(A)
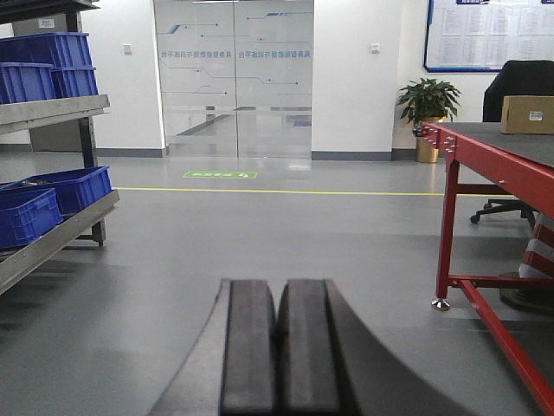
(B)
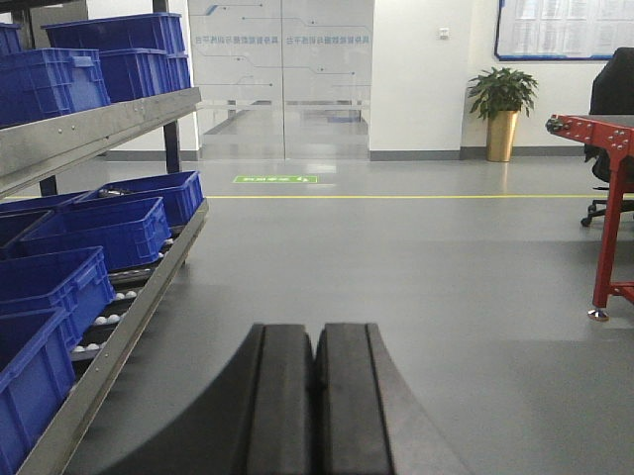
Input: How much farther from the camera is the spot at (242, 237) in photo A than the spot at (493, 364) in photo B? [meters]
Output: 0.99 m
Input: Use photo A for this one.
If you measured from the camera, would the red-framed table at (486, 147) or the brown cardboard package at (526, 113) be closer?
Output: the red-framed table
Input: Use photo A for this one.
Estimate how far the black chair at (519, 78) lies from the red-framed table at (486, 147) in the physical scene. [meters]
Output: 1.83 m
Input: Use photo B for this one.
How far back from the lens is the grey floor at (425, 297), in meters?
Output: 2.14 m
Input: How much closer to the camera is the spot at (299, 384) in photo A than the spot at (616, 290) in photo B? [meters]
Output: 1.85 m
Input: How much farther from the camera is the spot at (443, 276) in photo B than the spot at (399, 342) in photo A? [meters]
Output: 0.71 m
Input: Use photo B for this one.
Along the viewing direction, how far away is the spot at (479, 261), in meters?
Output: 2.52 m
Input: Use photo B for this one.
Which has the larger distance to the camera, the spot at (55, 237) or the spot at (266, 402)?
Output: the spot at (55, 237)
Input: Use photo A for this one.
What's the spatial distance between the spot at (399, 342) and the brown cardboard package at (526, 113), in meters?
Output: 1.02 m
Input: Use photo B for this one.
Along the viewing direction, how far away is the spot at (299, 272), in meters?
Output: 2.39 m
